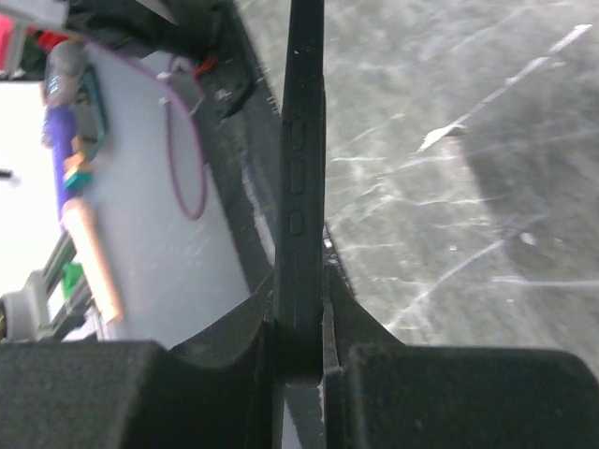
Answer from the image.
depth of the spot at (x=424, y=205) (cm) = 27.1
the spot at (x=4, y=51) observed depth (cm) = 112.5
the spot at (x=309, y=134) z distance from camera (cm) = 11.9
